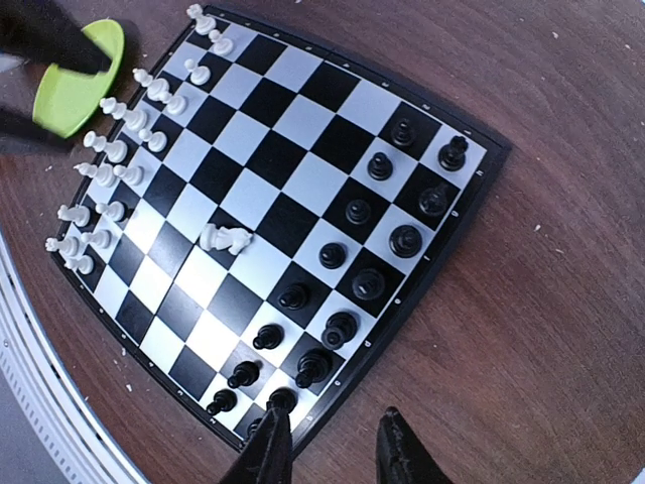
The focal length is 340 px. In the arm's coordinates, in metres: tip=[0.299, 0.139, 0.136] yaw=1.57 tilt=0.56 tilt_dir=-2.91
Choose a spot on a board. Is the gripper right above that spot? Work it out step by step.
Board: pixel (274, 141)
Going straight down, the gripper lands at: (359, 351)
Offset right in the image ≈ -0.052 m
Offset up in the image ≈ 0.137 m
Image right, in the arm's axes = (cos(yaw), sin(yaw)) = (cos(1.57), sin(1.57)) = (0.001, 1.000)
Image up, in the arm's axes = (-sin(yaw), cos(yaw)) = (-1.000, 0.001)
Move = offset right * image right + offset up * image up = -0.052 * (0.001, 1.000) + 0.137 * (-1.000, 0.001) = (-0.137, -0.052) m
Target = tip + move = (0.299, 0.139) + (-0.137, -0.052) = (0.162, 0.087) m
Distance to move = sqrt((-0.137)^2 + (-0.052)^2) = 0.147 m
Lined up (within 0.02 m)? 0.147 >= 0.02, so no
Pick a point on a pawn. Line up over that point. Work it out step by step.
Pawn: pixel (155, 140)
Going straight down, the gripper lands at: (359, 351)
Offset right in the image ≈ -0.147 m
Offset up in the image ≈ 0.150 m
Image right, in the arm's axes = (cos(yaw), sin(yaw)) = (cos(1.57), sin(1.57)) = (0.001, 1.000)
Image up, in the arm's axes = (-sin(yaw), cos(yaw)) = (-1.000, 0.001)
Move = offset right * image right + offset up * image up = -0.147 * (0.001, 1.000) + 0.150 * (-1.000, 0.001) = (-0.150, -0.147) m
Target = tip + move = (0.299, 0.139) + (-0.150, -0.147) = (0.149, -0.008) m
Distance to move = sqrt((-0.150)^2 + (-0.147)^2) = 0.210 m
Lined up already (within 0.02 m)? 0.210 >= 0.02, so no
